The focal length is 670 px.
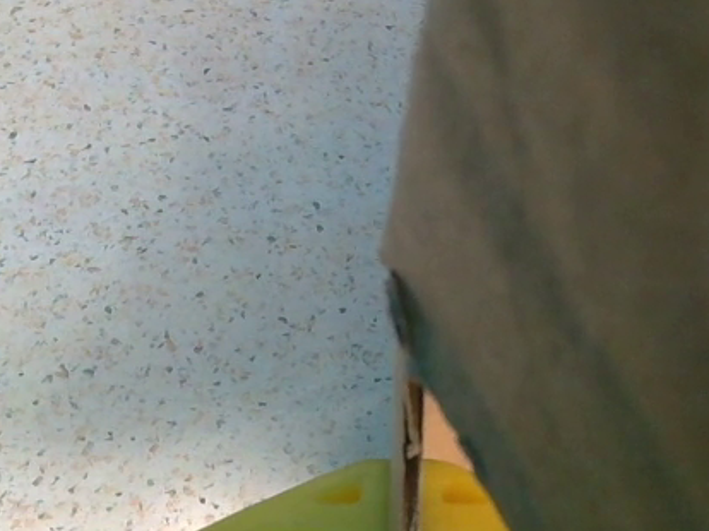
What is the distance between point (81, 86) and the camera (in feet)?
1.05

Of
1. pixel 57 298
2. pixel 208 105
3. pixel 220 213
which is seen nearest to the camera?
pixel 57 298

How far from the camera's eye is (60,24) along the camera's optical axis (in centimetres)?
33.3

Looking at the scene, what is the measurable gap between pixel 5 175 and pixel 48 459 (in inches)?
4.93

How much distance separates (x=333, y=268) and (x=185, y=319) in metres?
0.07

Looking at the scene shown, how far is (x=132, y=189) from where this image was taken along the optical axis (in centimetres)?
30.0

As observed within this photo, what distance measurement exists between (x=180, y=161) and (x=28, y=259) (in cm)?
7.6

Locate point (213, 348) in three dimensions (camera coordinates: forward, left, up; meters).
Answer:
(0.274, 0.057, -0.033)

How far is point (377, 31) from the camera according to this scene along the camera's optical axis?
14.07 inches

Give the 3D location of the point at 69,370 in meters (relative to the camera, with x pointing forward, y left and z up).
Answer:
(0.263, 0.110, -0.040)

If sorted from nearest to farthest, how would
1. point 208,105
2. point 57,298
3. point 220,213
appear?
point 57,298
point 220,213
point 208,105

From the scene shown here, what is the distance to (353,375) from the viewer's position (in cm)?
27.6

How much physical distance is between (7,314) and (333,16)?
0.712 ft

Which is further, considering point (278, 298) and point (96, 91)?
point (96, 91)

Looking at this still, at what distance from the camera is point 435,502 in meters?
0.08

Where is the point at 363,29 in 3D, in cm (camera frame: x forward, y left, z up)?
(35.7, -0.5, 12.7)

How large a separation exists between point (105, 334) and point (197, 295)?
0.04m

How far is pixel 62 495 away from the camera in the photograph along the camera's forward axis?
0.24m

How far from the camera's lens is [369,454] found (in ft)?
0.86

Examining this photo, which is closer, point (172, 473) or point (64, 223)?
point (172, 473)

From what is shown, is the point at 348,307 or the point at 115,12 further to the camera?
the point at 115,12

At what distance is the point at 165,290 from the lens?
281mm

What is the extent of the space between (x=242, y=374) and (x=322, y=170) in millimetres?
104
